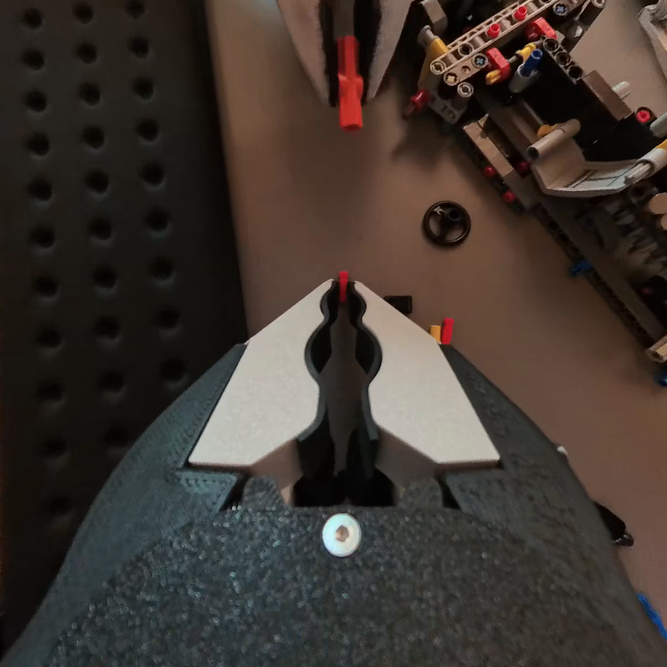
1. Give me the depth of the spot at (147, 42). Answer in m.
about 0.145 m
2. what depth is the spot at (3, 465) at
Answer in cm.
about 12.9 cm
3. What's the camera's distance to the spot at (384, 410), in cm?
about 7.6 cm
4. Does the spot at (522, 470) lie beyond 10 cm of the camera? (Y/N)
N
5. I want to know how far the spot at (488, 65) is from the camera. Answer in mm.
about 138 mm
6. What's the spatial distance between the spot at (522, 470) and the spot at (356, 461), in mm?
about 93 mm
